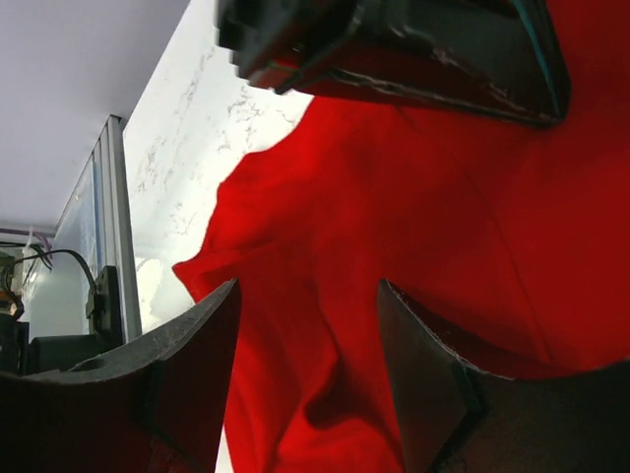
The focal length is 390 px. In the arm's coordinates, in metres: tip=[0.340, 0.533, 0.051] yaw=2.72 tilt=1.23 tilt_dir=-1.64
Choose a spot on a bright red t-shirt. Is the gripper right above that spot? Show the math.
Bright red t-shirt: pixel (394, 217)
Going straight down, the gripper lands at: (350, 294)
Offset right in the image: about 0.025 m
Offset up in the image: about 0.030 m
Image right, in the arm's axes = (cos(yaw), sin(yaw)) = (cos(2.72), sin(2.72)) = (-0.912, 0.409)
Image up, in the arm's axes = (-sin(yaw), cos(yaw)) = (-0.409, -0.912)
Move = offset right * image right + offset up * image up = 0.025 * (-0.912, 0.409) + 0.030 * (-0.409, -0.912) = (-0.035, -0.017) m
Target = tip + move = (0.340, 0.533) + (-0.035, -0.017) = (0.305, 0.516) m
Distance to move = sqrt((-0.035)^2 + (-0.017)^2) = 0.039 m
Lined up (within 0.02 m)? 0.039 >= 0.02, so no
